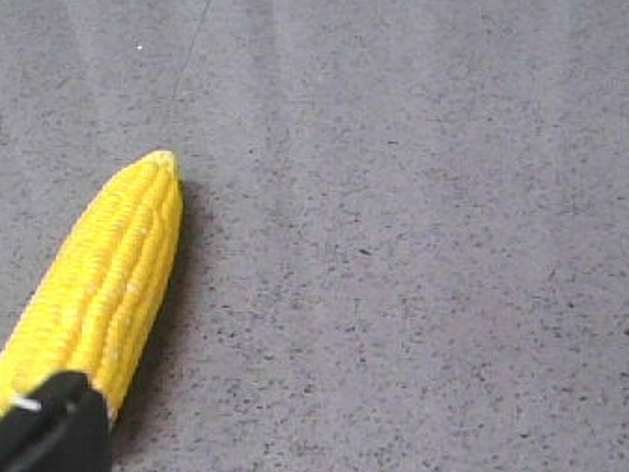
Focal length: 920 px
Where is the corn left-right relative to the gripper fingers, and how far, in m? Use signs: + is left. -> 0.11
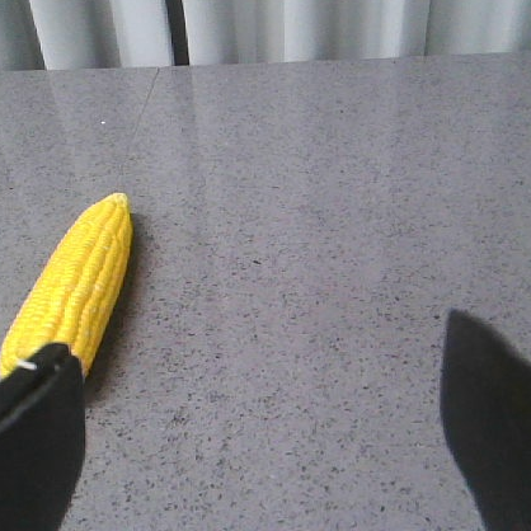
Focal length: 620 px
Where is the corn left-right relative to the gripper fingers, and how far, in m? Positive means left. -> 0.11
